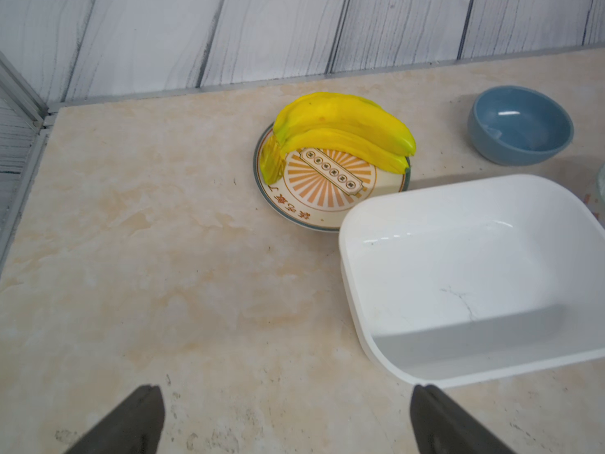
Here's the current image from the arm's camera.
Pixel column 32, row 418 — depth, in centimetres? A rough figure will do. 23
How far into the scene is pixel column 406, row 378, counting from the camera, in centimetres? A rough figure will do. 21
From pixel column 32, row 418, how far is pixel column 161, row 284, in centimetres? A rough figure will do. 15
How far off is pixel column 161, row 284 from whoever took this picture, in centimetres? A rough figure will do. 29
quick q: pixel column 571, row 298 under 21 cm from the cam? nope
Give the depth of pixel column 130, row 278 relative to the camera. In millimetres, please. 293
